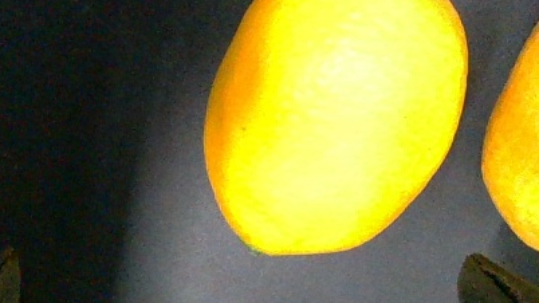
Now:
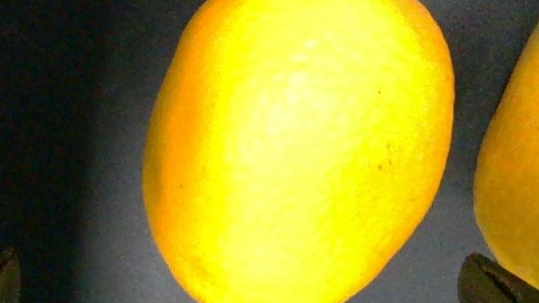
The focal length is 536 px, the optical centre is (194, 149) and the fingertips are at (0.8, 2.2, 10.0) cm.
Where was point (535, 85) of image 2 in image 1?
[534, 63]
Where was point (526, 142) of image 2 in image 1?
[524, 108]
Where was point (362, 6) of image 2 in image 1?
out of view
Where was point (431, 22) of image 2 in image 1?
[451, 9]
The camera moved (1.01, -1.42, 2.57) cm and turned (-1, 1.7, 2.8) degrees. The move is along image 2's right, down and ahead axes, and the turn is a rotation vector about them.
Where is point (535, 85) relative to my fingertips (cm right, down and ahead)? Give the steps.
In image 1: (534, 63)
Lens distortion: small
With the camera's turn undone = (534, 63) rotated by (1, -1.7, -2.8) degrees = (508, 39)
Disparity in y = 39 - 85 = -46 px
Pixels from centre = 39 - 149 = -110 px
Depth = (focal length * move down - pixels from centre * move ahead) / disparity = (536 * (-1.42) - (-110) * 2.57) / (-46) = (-761.12 - (-282.7)) / (-46) = -478.42 / (-46) = 10.4 cm
Right of the camera = (x - centre x) * depth / focal length = (535 - 194) * 10.4 / 536 = 6.6 cm
Down from the camera = (y - centre y) * depth / focal length = (85 - 149) * 10.4 / 536 = -1.2 cm
Offset = (right, down, depth) - fingertips = (6.6, -1.2, 10.4) - (0.8, 2.2, 10.0) = (5.8, -3.4, 0.4) cm
Between the fingers? no
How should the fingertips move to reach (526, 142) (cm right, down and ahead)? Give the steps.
In image 1: (524, 108)
Lens distortion: small
With the camera's turn undone = (524, 108) rotated by (1, -1.7, -2.8) degrees = (500, 84)
Disparity in y = 84 - 142 = -58 px
Pixels from centre = 84 - 149 = -65 px
Depth = (focal length * move down - pixels from centre * move ahead) / disparity = (536 * (-1.42) - (-65) * 2.57) / (-58) = (-761.12 - (-167.05)) / (-58) = -594.07 / (-58) = 10.2 cm
Right of the camera = (x - centre x) * depth / focal length = (526 - 194) * 10.2 / 536 = 6.3 cm
Down from the camera = (y - centre y) * depth / focal length = (142 - 149) * 10.2 / 536 = -0.1 cm
Offset = (right, down, depth) - fingertips = (6.3, -0.1, 10.2) - (0.8, 2.2, 10.0) = (5.5, -2.3, 0.2) cm
Between the fingers? no
